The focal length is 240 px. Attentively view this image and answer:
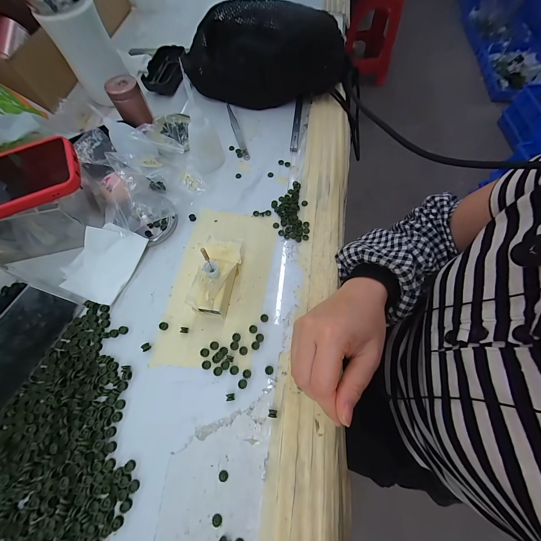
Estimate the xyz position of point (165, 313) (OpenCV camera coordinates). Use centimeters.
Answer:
(-12.0, 4.9, 26.9)

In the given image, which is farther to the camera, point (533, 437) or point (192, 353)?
point (192, 353)

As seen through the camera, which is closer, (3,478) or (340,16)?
(3,478)

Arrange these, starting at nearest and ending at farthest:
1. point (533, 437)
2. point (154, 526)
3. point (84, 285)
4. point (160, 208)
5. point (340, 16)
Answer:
point (533, 437) < point (154, 526) < point (84, 285) < point (160, 208) < point (340, 16)

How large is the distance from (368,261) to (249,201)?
6.95 inches

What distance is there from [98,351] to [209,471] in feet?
0.538

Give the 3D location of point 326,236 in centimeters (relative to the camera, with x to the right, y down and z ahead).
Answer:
(7.1, -4.3, 30.1)

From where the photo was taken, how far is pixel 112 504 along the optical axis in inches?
7.88

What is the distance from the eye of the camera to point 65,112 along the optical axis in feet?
1.319

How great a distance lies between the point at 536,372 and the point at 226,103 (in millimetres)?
503

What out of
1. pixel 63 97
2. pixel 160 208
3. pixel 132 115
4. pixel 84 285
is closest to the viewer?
pixel 84 285

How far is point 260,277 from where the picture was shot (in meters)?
0.284

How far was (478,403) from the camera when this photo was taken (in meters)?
0.177

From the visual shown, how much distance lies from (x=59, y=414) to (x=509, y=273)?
1.354 feet

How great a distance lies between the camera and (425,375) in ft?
0.778

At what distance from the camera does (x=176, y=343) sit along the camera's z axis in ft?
0.835

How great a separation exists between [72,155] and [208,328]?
0.238m

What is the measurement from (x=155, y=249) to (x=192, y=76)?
307mm

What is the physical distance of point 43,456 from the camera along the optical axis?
0.209 metres

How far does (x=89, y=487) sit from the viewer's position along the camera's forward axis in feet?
0.668

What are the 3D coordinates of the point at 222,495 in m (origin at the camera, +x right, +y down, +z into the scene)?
(-0.042, 0.195, 0.205)

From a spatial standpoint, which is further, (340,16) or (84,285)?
(340,16)

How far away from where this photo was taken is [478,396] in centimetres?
17.9
